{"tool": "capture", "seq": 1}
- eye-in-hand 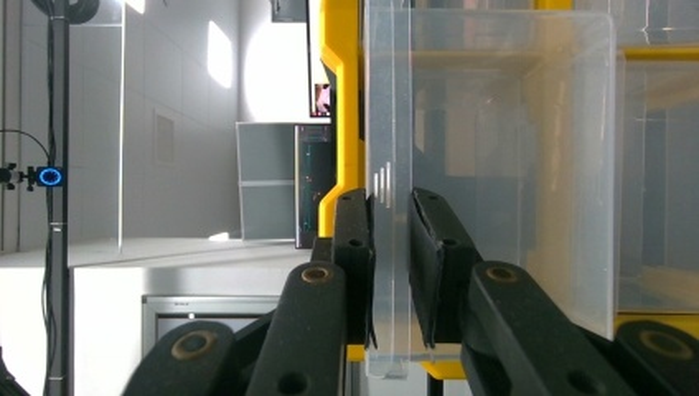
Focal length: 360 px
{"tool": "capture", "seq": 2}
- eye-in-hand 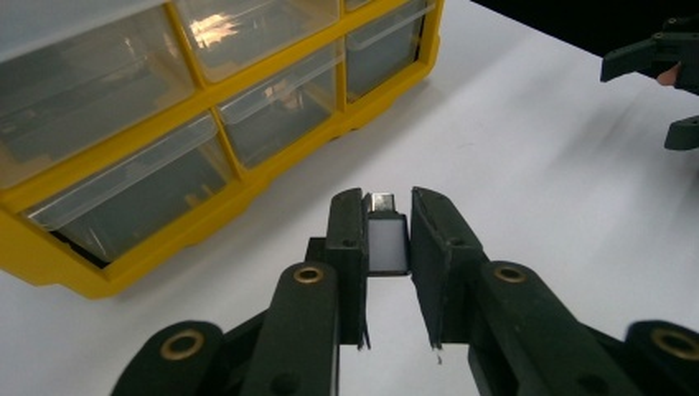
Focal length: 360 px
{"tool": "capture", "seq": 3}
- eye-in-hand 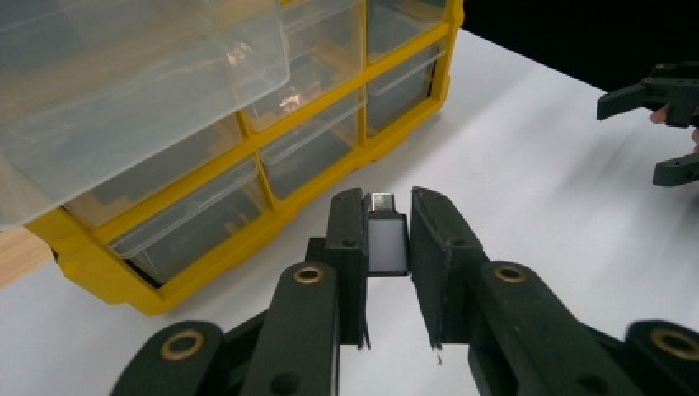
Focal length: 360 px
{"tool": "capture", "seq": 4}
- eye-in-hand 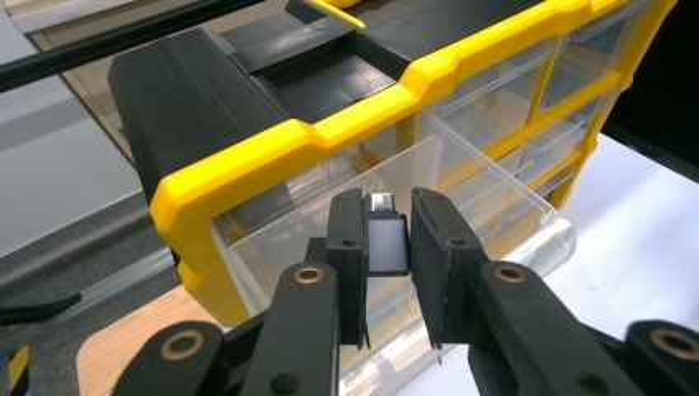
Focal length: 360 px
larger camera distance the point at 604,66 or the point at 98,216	the point at 98,216
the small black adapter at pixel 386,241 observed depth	0.09 metres
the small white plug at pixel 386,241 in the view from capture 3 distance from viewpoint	0.09 metres
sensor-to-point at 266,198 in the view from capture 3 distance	0.33 metres
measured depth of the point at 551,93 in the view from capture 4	0.28 metres
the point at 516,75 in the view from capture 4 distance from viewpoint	0.21 metres
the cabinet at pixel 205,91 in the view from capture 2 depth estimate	0.22 metres
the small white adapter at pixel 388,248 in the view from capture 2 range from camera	0.09 metres
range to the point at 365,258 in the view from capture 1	0.08 metres
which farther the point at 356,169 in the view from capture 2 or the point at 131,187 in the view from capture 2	the point at 356,169 in the view from capture 2
